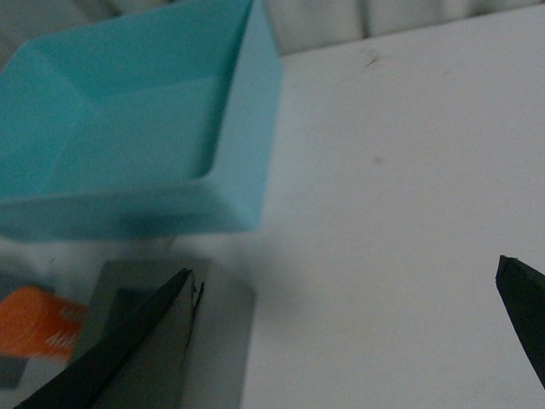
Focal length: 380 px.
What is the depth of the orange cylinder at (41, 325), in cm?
26.7
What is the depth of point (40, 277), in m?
0.391
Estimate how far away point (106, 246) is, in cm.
38.8
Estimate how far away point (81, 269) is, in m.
0.381
